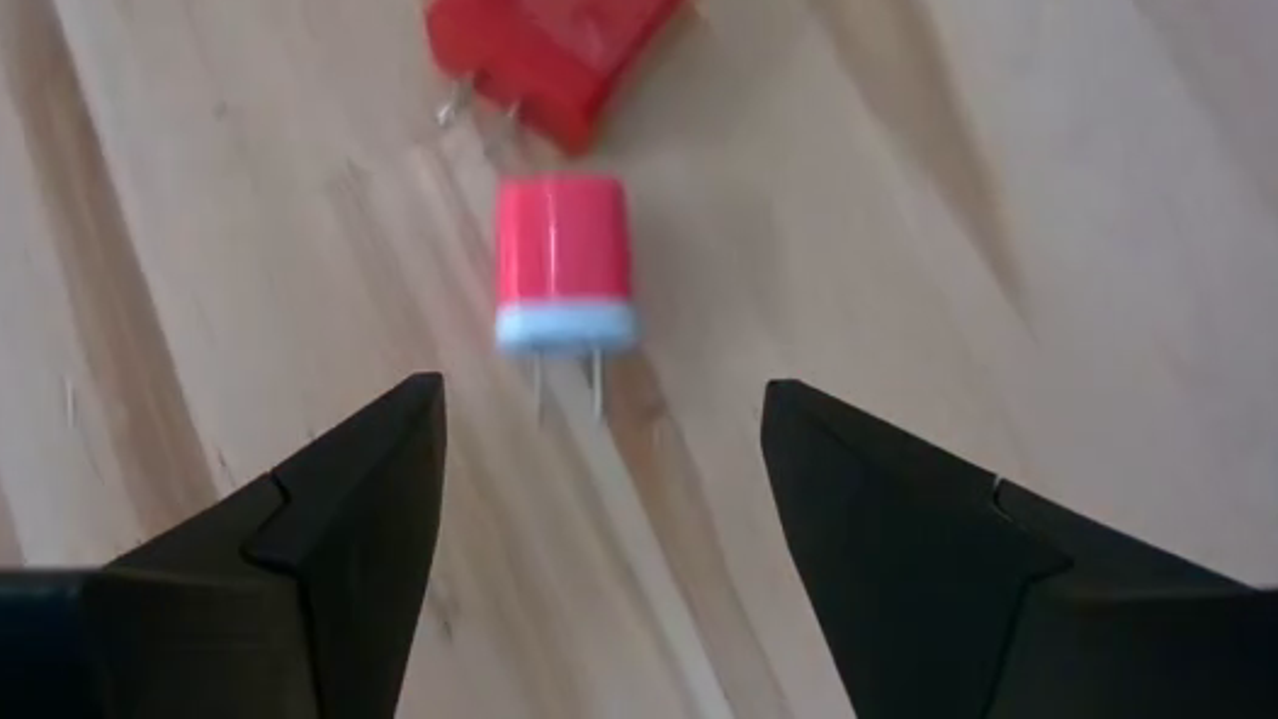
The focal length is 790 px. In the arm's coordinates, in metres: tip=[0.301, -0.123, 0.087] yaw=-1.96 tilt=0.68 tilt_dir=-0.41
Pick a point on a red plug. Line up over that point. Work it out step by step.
Red plug: pixel (547, 15)
Spot straight below the gripper: (574, 479)
Offset right in the image ≈ -0.006 m
Offset up in the image ≈ 0.096 m
Image right, in the arm's axes = (cos(yaw), sin(yaw)) = (cos(-1.96), sin(-1.96)) = (-0.379, -0.925)
Image up, in the arm's axes = (-sin(yaw), cos(yaw)) = (0.925, -0.379)
Move = offset right × image right + offset up × image up = -0.006 × (-0.379, -0.925) + 0.096 × (0.925, -0.379) = (0.091, -0.031) m
Goal = tip + move = (0.301, -0.123) + (0.091, -0.031) = (0.392, -0.154) m
Length of the move = √(0.091² + (-0.031)²) = 0.096 m
Lined up already (within 0.02 m)? 0.096 ≥ 0.02, so no
